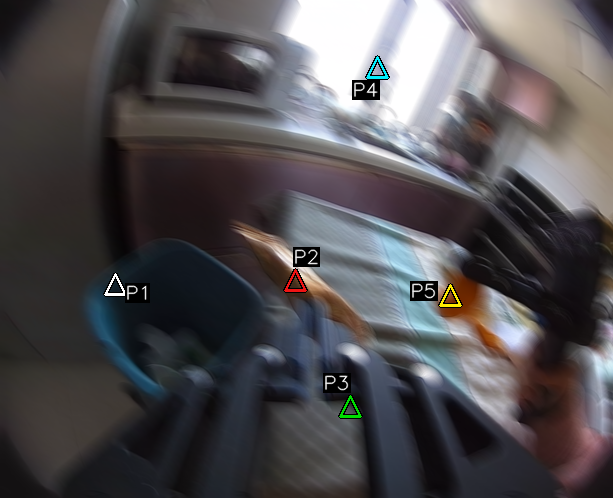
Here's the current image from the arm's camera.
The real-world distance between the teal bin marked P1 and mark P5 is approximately 36.9 centimetres.
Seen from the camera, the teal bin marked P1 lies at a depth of 22.2 centimetres.
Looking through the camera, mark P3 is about 17.1 centimetres away.
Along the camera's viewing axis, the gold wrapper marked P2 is 13.1 centimetres out.
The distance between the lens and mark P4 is 107.9 centimetres.
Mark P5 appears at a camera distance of 17.1 centimetres.
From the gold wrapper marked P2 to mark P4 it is 151.8 centimetres.
